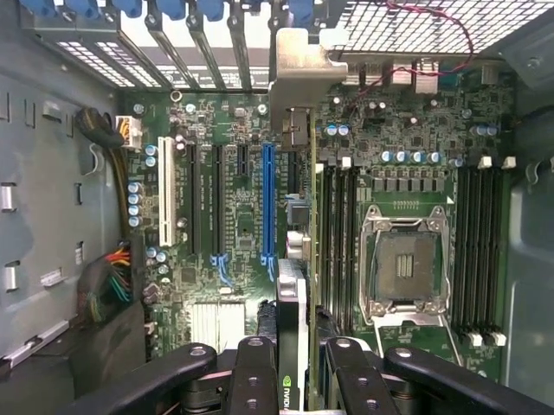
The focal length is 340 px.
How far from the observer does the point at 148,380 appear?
83mm

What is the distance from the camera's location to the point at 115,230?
27.0 centimetres

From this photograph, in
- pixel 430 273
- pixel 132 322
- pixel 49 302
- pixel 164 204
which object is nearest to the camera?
pixel 49 302

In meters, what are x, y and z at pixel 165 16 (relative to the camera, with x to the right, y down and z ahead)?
(-0.054, -0.095, 0.165)

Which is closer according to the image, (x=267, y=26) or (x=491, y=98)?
(x=267, y=26)

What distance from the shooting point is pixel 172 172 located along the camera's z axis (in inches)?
10.78

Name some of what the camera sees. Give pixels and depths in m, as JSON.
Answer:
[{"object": "motherboard", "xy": [238, 216], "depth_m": 0.283}]

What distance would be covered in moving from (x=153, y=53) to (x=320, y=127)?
0.452 ft

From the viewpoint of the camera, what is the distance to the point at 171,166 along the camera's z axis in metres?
0.271

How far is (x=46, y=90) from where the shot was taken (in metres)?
0.187

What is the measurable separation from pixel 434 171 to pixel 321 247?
0.114m

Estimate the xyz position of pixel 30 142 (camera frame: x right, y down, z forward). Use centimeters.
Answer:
(-12.8, -3.6, 17.6)

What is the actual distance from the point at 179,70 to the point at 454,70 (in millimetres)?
212

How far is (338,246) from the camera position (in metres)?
0.284

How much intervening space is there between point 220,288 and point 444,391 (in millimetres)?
220

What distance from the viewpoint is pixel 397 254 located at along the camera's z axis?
28.8 centimetres

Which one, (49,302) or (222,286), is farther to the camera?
(222,286)

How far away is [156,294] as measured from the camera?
0.934 ft
